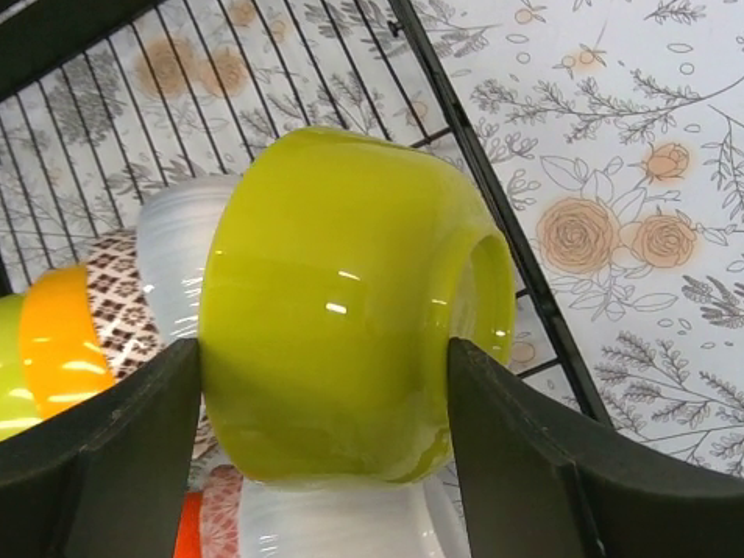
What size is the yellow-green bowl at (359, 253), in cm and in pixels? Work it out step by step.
Real span ≈ 9.0 cm
Edge pixels: (357, 136), (357, 477)
Apparent span = 477 - 136 = 341 px
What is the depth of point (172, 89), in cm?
37.5
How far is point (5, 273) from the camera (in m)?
0.368
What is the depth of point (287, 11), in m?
0.358
